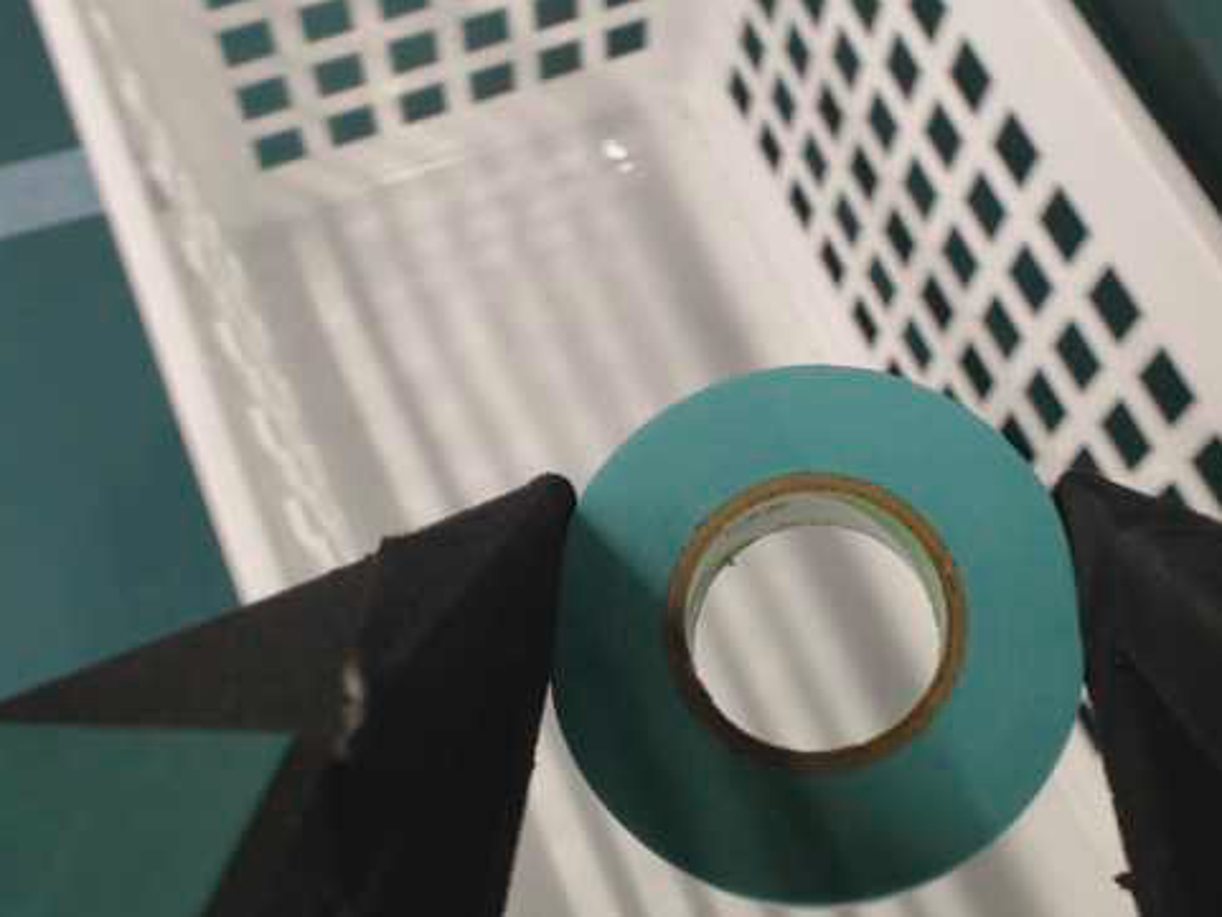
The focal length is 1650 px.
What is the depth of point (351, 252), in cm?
35.8
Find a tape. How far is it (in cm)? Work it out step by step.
Position in the image: (771, 450)
Edges: (818, 367), (818, 903)
Span in pixels = 903 - 367 = 536 px
True span ≈ 5.2 cm
Depth = focal length × true span / span in pixels = 1650 × 5.2 / 536 = 16.0 cm
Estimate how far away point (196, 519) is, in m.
0.332
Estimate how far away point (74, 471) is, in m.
0.333
